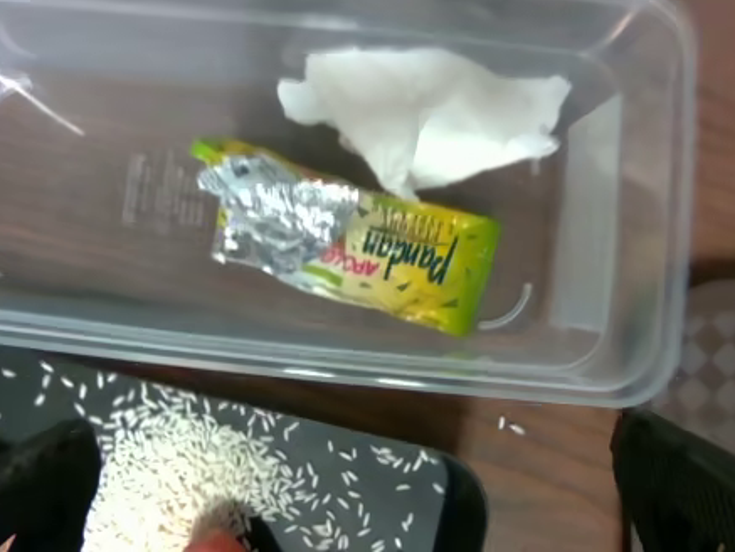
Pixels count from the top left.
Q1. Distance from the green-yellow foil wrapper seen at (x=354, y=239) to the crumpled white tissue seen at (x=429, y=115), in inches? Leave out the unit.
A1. 2.6

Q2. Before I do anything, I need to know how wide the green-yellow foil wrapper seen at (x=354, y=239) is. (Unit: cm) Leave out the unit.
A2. 5.3

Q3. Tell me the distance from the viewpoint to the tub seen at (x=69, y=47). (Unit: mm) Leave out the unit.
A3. 257

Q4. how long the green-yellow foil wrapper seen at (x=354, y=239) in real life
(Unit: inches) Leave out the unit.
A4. 4.9

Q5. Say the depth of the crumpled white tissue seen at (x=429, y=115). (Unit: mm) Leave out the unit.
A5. 214

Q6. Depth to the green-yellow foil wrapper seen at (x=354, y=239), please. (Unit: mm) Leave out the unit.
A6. 246

